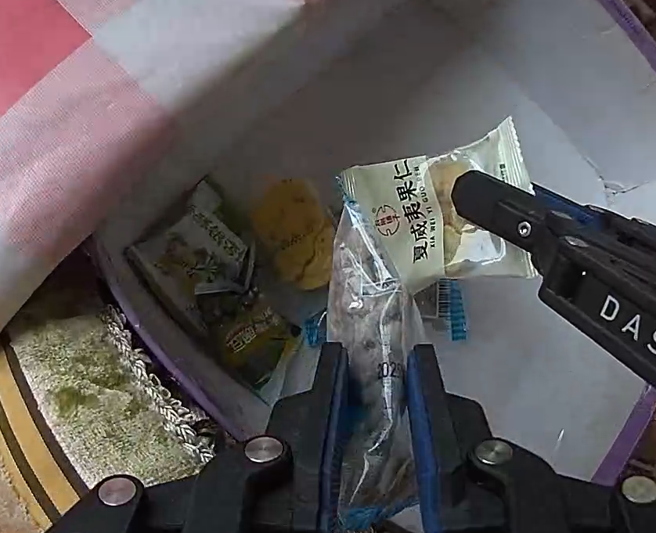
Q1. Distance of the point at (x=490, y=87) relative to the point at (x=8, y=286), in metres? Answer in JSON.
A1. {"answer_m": 0.334}

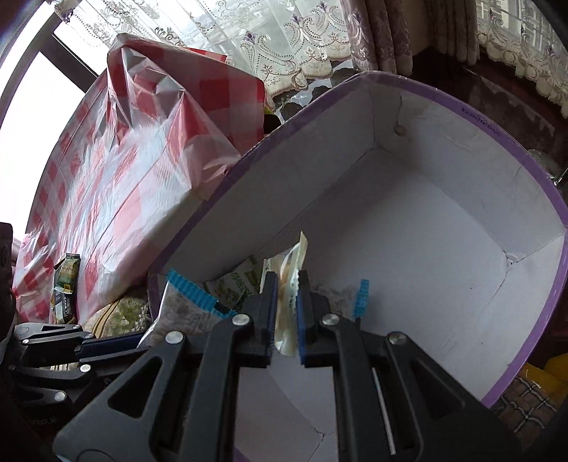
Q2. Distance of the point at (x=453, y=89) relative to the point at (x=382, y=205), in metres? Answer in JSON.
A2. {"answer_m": 1.247}

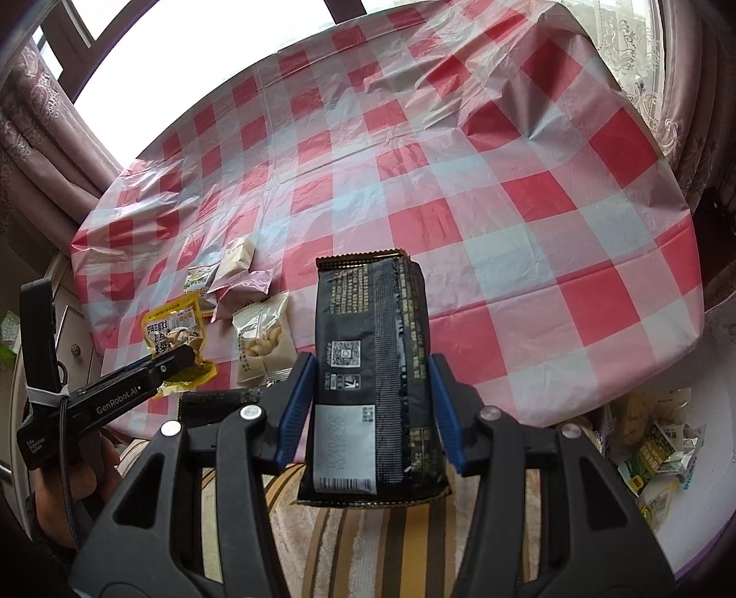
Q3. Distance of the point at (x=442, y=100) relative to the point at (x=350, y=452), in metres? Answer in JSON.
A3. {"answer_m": 0.378}

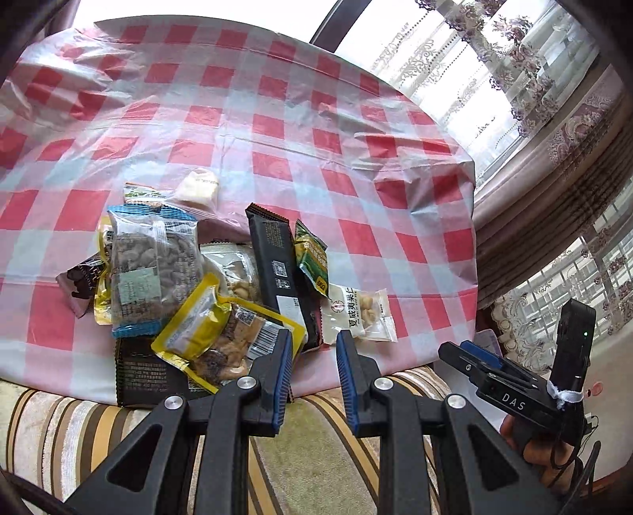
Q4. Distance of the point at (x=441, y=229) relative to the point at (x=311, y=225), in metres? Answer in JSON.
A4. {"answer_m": 0.256}

